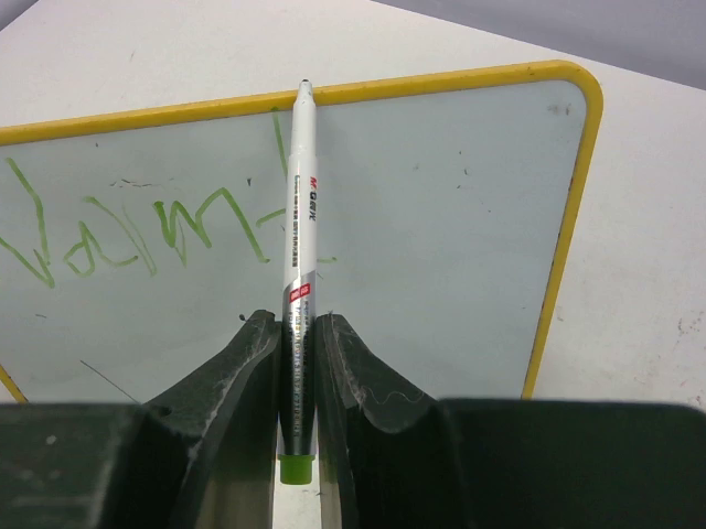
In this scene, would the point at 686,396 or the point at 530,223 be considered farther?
the point at 686,396

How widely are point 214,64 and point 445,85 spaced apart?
395 mm

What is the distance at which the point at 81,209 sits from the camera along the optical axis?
192mm

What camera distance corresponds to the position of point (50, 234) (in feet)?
0.646

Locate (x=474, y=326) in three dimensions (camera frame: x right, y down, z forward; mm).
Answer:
(62, 32, 252)

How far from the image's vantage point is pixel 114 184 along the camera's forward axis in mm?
187

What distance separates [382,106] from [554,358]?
23.7 centimetres

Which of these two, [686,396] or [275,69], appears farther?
[275,69]

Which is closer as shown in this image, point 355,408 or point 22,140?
point 355,408

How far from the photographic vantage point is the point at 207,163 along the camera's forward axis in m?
0.187

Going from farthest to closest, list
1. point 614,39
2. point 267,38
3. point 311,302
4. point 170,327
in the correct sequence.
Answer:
point 267,38 > point 614,39 > point 170,327 > point 311,302

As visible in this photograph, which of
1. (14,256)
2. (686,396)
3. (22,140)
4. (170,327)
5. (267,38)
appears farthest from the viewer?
(267,38)

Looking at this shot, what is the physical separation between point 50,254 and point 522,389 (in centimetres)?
26.0

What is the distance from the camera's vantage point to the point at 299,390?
12.3 centimetres

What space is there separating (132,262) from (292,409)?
13.0 centimetres

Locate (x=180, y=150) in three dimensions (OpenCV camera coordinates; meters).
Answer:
(-0.068, -0.045, 0.182)

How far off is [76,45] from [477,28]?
1.475 feet

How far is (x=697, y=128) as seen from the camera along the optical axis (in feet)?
1.427

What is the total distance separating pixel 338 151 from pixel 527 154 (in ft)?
0.249

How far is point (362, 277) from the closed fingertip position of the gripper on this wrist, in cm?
8.2

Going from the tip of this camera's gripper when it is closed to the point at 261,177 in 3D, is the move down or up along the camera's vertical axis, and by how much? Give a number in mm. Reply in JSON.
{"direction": "up", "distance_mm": 53}

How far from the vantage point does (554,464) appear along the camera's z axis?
0.031m

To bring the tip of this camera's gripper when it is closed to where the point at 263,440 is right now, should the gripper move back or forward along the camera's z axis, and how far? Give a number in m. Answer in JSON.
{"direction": "back", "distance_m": 0.062}

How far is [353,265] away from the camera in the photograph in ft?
0.729

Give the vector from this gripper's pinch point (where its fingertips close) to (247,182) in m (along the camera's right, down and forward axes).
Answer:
(-0.026, -0.052, 0.045)

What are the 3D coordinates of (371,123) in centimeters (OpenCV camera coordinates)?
(0.7, -5.4, 18.4)

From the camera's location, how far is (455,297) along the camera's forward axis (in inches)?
9.40
